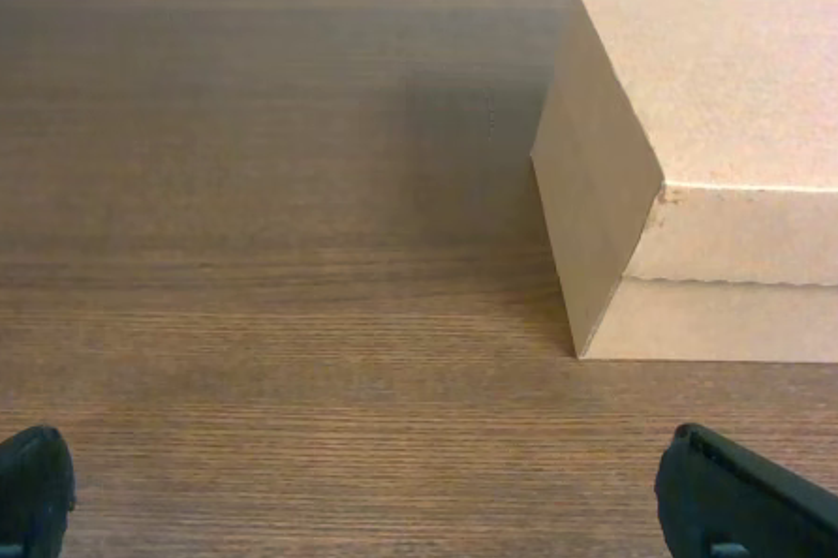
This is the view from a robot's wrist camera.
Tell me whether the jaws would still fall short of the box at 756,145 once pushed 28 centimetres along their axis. No
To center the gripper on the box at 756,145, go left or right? Right.
